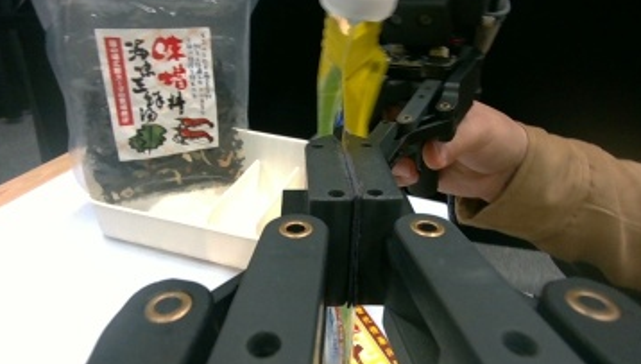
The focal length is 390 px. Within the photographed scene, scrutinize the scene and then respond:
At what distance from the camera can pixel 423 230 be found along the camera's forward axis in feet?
0.259

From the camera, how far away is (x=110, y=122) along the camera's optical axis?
0.350 meters

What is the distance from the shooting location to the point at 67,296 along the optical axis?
1.070 feet

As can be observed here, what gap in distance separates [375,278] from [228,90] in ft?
1.145

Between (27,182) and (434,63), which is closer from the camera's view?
(434,63)

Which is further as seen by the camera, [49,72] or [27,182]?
[49,72]

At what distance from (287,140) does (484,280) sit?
388 millimetres

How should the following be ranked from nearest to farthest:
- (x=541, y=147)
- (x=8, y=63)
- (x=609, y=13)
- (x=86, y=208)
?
(x=541, y=147) → (x=86, y=208) → (x=609, y=13) → (x=8, y=63)

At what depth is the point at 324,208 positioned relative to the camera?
0.280 ft

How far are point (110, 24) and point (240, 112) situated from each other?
0.147 m

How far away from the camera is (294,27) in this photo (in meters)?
0.725

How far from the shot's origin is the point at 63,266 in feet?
1.168

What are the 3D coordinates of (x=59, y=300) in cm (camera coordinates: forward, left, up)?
(32.2, 22.2, -10.1)

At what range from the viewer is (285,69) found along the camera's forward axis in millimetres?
759

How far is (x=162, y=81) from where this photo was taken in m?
0.356

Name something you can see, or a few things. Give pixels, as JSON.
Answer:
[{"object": "pouch", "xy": [346, 72]}]

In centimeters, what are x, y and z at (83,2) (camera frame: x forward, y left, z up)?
(30.4, 19.0, 14.3)

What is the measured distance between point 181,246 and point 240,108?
15.8cm
